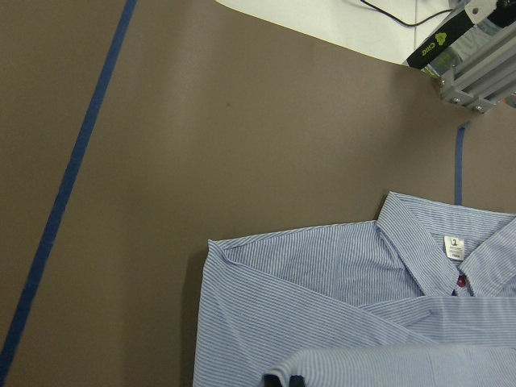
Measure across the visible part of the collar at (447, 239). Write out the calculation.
Actual size ≈ 10.2 cm
Edge pixels: (437, 294), (454, 205)
Size in the image = √((454 - 437)² + (294 - 205)²) = 91 px
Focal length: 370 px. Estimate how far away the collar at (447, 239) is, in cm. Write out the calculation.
Depth = focal length · actual size / size in the image = 370 · 10.2 / 91 = 41.5 cm
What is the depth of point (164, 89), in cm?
36.7
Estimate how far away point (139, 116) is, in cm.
35.3
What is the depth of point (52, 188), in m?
0.317
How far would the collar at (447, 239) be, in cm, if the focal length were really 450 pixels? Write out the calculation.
Depth = focal length · actual size / size in the image = 450 · 10.2 / 91 = 50.4 cm
